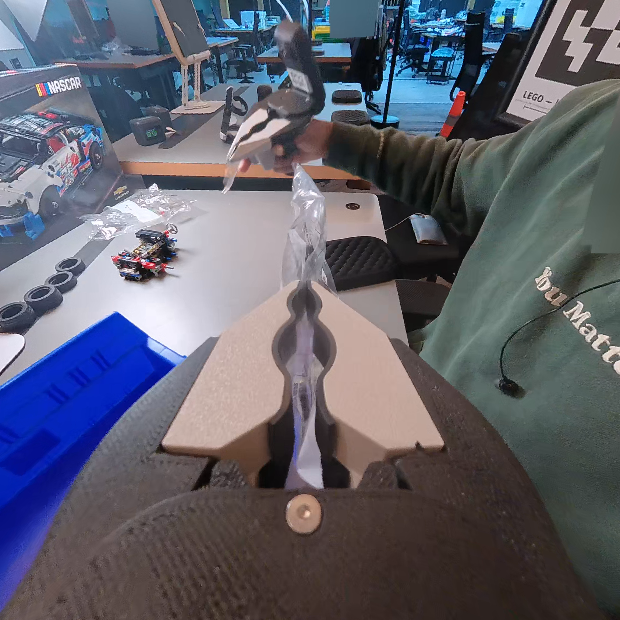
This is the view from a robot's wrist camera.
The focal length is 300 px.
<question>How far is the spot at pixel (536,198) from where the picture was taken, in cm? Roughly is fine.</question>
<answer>32 centimetres.</answer>
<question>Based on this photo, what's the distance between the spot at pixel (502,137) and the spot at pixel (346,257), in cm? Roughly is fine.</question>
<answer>27 centimetres.</answer>
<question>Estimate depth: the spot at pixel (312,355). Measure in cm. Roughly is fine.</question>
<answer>15 centimetres.</answer>
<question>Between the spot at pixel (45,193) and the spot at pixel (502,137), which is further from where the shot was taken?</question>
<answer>The spot at pixel (45,193).</answer>
